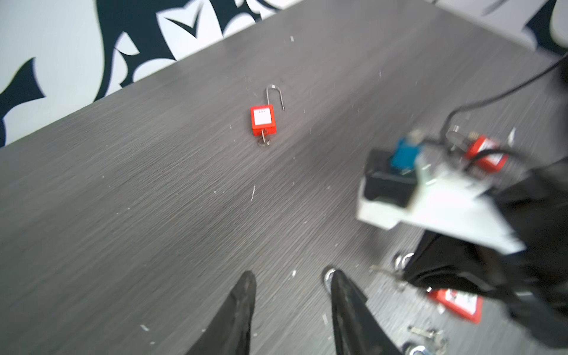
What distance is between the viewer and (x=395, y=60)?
1.416ft

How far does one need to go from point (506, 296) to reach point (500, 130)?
1.222ft

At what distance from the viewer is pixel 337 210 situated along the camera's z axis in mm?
287

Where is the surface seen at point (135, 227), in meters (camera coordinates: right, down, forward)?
(-0.216, 0.076, 0.274)

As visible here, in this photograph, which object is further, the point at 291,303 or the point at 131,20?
the point at 131,20

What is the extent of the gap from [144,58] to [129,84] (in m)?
0.06

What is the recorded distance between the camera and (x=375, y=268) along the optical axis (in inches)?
10.01

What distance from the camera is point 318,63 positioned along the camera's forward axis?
1.396 feet

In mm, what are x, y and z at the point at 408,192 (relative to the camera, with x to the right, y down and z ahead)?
(77, 14, 131)

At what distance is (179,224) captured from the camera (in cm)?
27.6

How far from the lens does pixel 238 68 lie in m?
0.42

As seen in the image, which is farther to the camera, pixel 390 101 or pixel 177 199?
pixel 390 101

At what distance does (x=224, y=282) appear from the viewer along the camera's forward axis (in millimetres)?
245

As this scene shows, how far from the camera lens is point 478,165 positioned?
31.6 cm

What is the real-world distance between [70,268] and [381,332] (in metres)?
0.37

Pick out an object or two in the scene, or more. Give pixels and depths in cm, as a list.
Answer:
- red padlock [263,120]: 32.9 cm

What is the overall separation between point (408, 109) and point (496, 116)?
0.530ft

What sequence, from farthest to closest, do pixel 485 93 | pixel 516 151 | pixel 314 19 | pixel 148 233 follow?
pixel 314 19
pixel 485 93
pixel 516 151
pixel 148 233
